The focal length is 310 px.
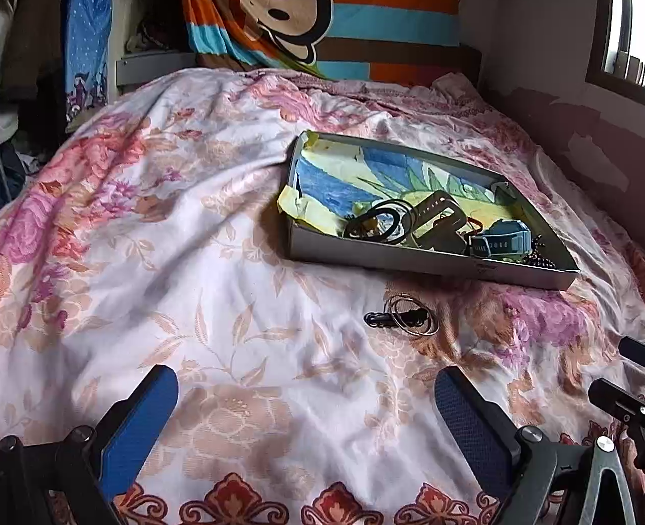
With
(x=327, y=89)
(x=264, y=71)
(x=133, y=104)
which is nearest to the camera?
(x=133, y=104)

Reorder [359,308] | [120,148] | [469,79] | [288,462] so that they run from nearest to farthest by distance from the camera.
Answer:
1. [288,462]
2. [359,308]
3. [120,148]
4. [469,79]

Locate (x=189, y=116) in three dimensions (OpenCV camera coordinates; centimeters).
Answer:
(-18.8, -21.4, 38.2)

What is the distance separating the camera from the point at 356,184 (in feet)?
1.263

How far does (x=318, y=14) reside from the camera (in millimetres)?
1194

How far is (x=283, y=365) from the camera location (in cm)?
18.7

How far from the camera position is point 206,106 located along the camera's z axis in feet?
1.337

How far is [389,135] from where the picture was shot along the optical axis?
643mm

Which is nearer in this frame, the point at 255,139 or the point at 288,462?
the point at 288,462

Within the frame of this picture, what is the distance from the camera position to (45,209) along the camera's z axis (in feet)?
0.692

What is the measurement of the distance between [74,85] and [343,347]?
1131 mm

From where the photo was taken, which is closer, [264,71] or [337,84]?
[264,71]

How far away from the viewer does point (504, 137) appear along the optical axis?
1052mm

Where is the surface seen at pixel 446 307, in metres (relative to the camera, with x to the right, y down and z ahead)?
(0.118, 0.041, 0.276)

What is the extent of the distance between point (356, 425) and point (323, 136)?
391 millimetres

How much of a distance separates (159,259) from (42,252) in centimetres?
10.7

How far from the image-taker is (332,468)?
0.115 m

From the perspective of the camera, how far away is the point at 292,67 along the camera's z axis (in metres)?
1.272

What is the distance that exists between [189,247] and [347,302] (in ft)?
0.427

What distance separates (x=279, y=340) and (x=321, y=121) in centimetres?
63.0

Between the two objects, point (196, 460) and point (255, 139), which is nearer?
point (196, 460)

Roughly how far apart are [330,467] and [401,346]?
0.138 m

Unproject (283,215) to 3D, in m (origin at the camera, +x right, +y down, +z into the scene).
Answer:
(-0.036, -0.043, 0.278)
